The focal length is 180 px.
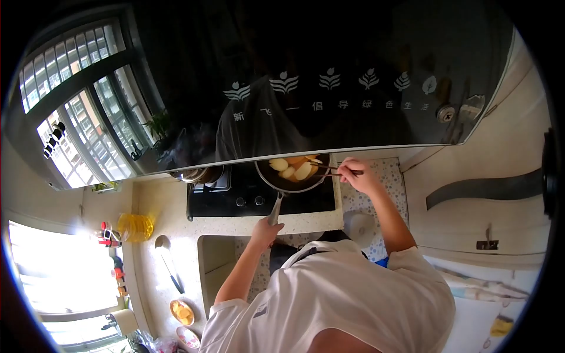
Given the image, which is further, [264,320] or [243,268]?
[243,268]

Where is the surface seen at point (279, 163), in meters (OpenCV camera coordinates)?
(0.009, -0.034, 0.721)

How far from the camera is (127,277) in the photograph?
71.2 cm

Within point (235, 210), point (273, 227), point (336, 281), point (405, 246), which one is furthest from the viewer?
point (235, 210)

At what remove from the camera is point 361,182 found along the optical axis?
1.478ft

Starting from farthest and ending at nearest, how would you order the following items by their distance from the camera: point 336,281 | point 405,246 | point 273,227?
1. point 273,227
2. point 405,246
3. point 336,281

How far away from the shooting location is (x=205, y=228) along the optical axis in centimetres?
84.6

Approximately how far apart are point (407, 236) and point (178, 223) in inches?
41.45

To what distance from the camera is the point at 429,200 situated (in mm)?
1053

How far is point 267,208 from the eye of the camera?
0.912m

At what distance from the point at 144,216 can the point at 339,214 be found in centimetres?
115.3

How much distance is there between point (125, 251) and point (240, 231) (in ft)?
2.736

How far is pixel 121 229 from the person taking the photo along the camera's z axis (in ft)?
2.363

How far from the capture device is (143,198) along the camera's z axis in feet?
3.144

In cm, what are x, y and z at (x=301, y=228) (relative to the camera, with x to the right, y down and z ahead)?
(10.6, 24.9, 78.7)

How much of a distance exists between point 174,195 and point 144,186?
0.296m

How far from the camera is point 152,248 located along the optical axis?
856 mm

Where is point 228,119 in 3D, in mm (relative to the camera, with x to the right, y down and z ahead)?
(-110, -120, 391)

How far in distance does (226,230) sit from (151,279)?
0.675m

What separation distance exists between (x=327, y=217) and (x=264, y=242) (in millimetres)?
371

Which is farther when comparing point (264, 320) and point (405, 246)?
point (405, 246)

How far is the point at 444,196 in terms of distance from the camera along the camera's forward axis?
973 millimetres
